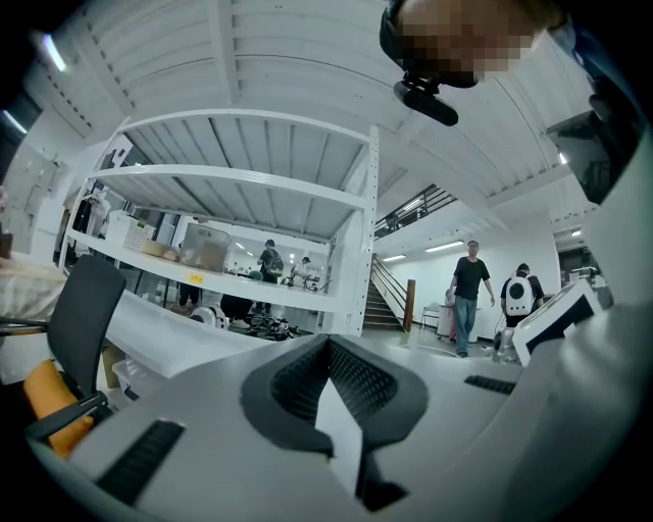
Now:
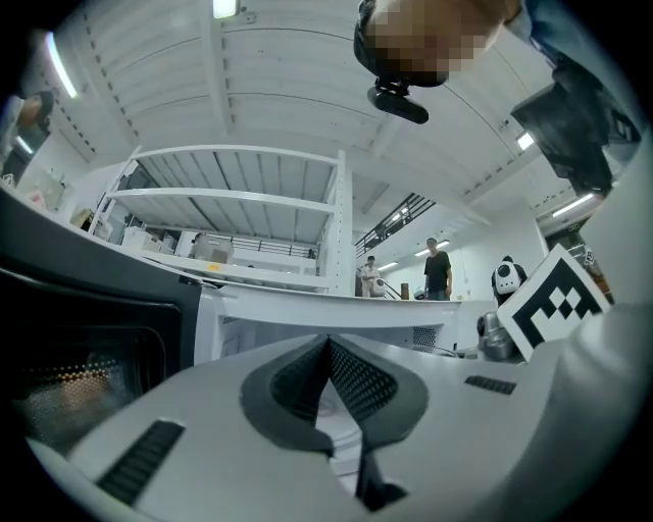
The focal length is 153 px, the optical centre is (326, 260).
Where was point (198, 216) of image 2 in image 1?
[189, 199]
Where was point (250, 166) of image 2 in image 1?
[254, 138]
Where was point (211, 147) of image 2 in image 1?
[207, 112]
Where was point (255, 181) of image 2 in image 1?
[260, 158]
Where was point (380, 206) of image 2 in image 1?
[394, 193]
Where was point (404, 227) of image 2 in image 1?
[418, 221]
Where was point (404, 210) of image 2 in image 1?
[420, 202]
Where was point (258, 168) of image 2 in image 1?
[265, 141]
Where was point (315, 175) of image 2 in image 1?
[337, 154]
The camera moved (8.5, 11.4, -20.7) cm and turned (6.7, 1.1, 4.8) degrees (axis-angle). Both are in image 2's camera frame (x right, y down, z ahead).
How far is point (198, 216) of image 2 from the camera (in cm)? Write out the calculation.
In image 1: (189, 199)
Lens distortion: too large to triangulate
Depth ~ 95.7 cm
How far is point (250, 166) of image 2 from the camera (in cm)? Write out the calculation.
In image 1: (254, 138)
Lens distortion: too large to triangulate
Depth ~ 101.0 cm
